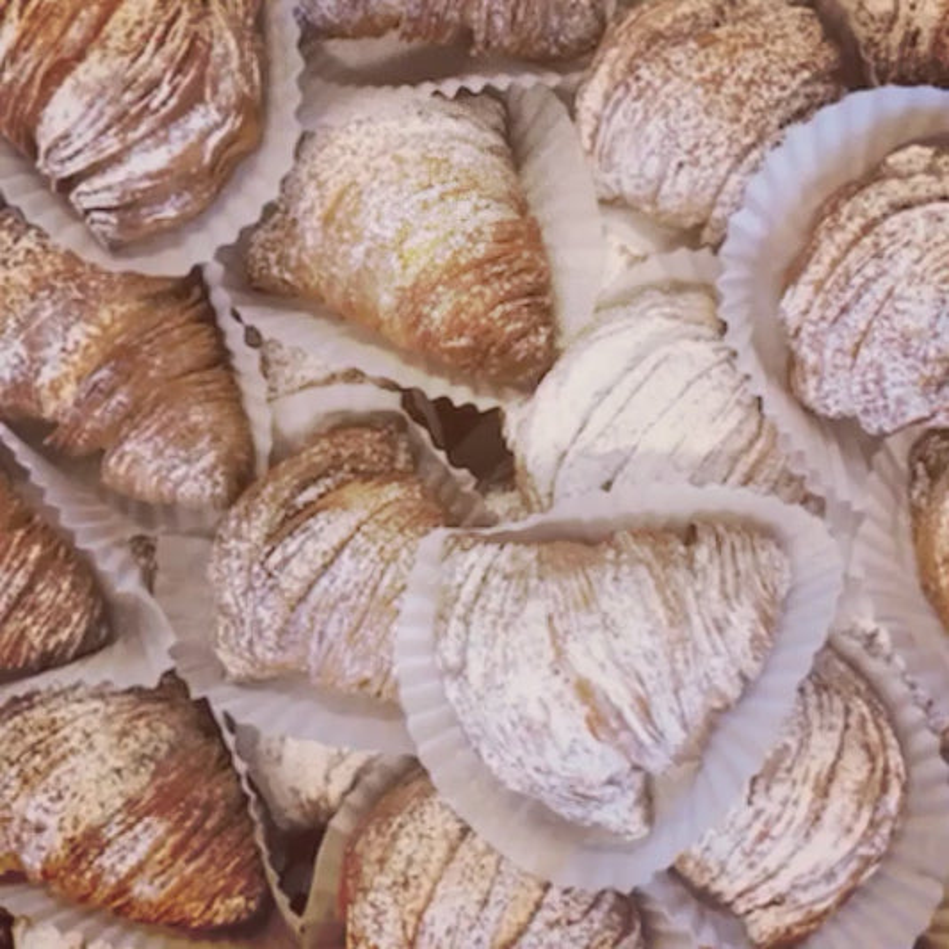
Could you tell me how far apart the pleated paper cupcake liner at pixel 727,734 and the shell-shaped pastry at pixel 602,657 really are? 4.0 centimeters
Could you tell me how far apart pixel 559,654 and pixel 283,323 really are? 12.7 centimeters
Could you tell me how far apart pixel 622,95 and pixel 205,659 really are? 18.4 centimeters
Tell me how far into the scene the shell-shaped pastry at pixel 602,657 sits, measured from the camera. 51.3 centimeters
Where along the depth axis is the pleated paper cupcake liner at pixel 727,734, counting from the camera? 53.0 centimeters
